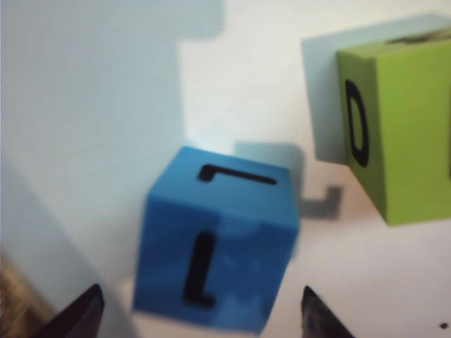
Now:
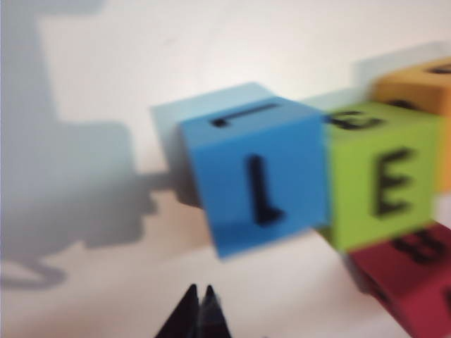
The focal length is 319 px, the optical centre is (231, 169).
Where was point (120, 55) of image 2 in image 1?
out of view
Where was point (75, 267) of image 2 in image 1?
hidden
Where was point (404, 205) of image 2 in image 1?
out of view
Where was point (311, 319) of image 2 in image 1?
out of view
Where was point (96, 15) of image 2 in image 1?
out of view
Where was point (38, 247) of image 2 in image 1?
hidden
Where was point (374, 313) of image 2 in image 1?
out of view
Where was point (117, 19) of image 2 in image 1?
out of view
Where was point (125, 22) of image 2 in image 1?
out of view
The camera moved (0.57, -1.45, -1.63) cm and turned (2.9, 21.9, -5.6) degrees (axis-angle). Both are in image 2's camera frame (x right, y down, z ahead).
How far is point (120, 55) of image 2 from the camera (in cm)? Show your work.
Same point in image 1: out of view, so can't triangulate
Depth ≈ 13.7 cm
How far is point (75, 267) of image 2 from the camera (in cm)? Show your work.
Same point in image 1: hidden, so can't triangulate
Depth ≈ 16.8 cm
